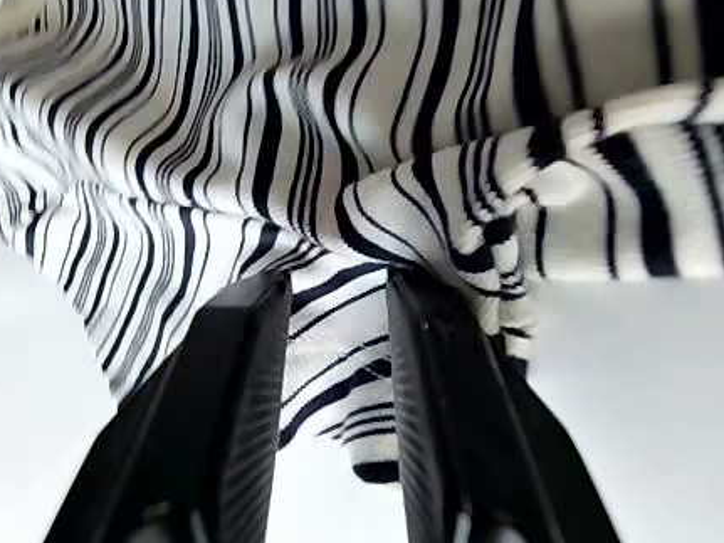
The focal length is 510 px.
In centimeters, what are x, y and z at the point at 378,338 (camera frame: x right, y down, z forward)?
(0.3, 1.4, 10.3)

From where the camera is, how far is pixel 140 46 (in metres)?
0.14

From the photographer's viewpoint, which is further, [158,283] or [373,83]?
[158,283]

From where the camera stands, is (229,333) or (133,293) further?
(133,293)

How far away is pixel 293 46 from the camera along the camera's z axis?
0.11 meters

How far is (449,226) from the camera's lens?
0.259 feet

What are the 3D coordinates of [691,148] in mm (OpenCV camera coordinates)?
(39, -15, 62)

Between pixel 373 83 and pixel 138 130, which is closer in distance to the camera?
pixel 373 83

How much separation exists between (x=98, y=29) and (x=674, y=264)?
17.0 centimetres

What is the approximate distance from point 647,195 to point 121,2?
0.15m

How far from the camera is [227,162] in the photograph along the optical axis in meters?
0.12

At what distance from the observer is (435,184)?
8.0cm

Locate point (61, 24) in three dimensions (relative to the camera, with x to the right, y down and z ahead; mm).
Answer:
(-101, -83, 169)

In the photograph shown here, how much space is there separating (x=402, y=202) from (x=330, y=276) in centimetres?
2.7

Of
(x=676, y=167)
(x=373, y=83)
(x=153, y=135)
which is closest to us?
(x=676, y=167)

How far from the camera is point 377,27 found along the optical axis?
97mm

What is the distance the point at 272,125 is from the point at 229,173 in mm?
16

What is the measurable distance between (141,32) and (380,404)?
122 millimetres

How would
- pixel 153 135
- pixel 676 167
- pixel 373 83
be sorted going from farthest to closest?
pixel 153 135, pixel 373 83, pixel 676 167

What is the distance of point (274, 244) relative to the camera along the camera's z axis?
113 millimetres

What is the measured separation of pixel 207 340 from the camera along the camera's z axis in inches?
2.72

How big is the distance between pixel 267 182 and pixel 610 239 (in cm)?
6.7

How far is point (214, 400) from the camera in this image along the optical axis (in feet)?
0.20
